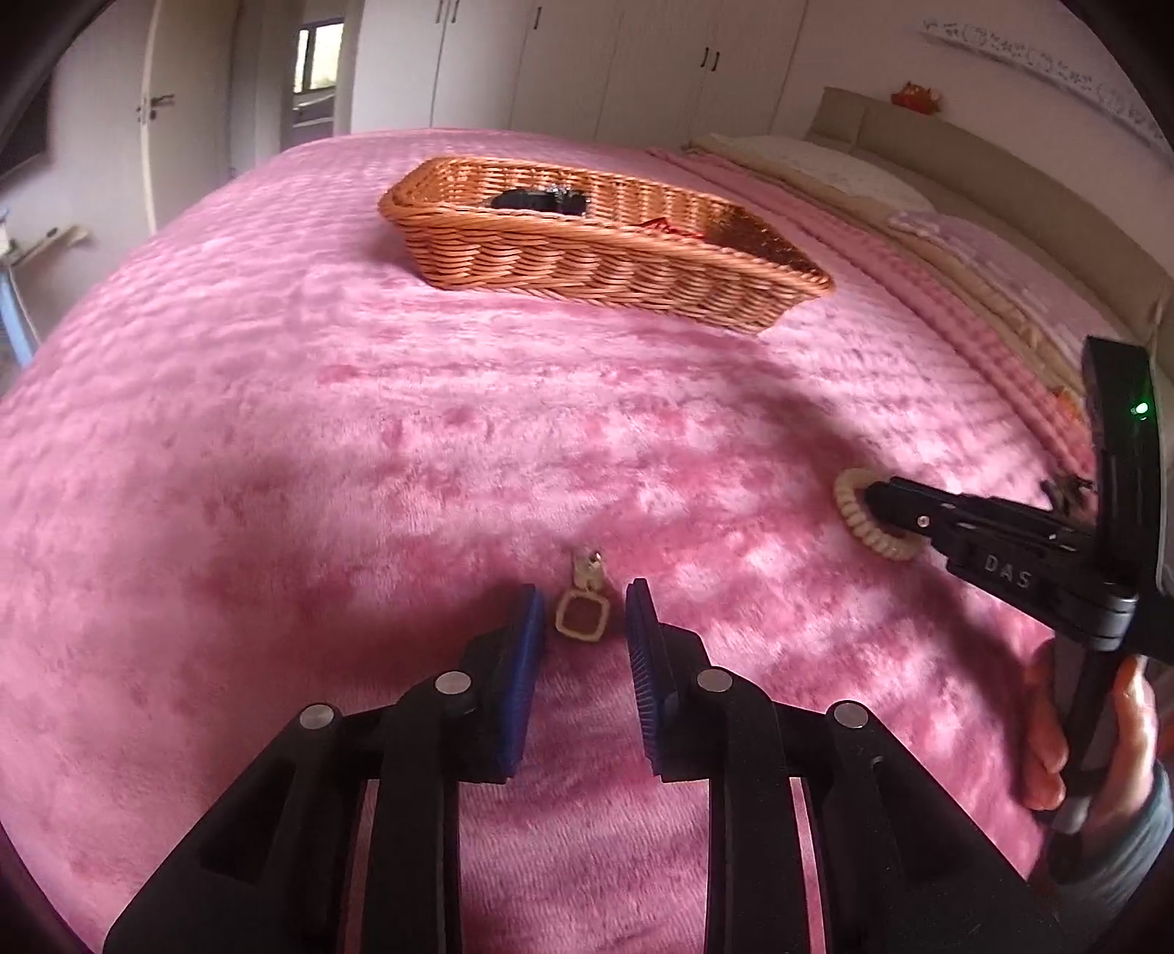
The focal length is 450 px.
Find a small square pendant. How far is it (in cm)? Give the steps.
Pixel: (580, 622)
Edges: (566, 590), (610, 602)
Span in the image = sqrt((610 - 566)^2 + (602 - 590)^2) = 46 px
Physical span: about 1.3 cm
Depth = focal length * physical span / span in the image = 450 * 1.3 / 46 = 12.7 cm
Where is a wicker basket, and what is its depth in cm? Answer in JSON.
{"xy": [588, 257], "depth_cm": 23.1}
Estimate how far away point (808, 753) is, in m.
0.063
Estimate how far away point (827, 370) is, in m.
0.282
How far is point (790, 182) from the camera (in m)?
0.955
